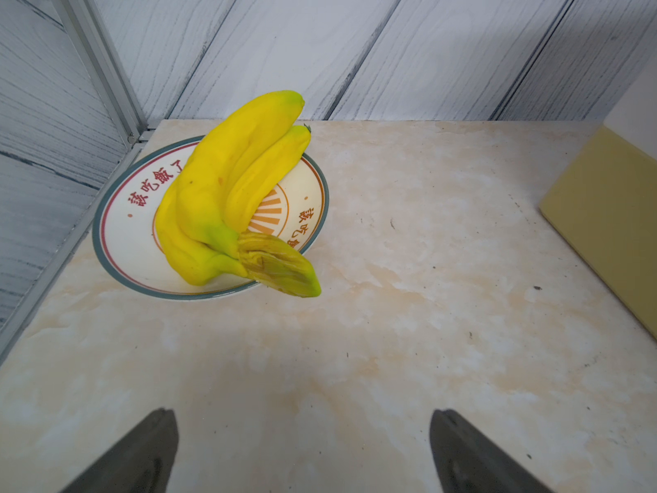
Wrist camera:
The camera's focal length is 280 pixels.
### L/R offset to the banana seen at (278,160) from the tips? Tell me briefly.
Looks like 14 millimetres to the left.

### What depth does the camera see the plate seen at (289,216) at? Tell me briefly.
247 millimetres or so.

### How far to the left or right of where the gripper is pointing is the plate seen at (289,216)? Tell me briefly.
4 millimetres to the left to line up with the plate seen at (289,216).

### how far away is the banana seen at (278,160) from the camera in this shot
Tell me briefly.
Roughly 245 millimetres from the viewpoint.

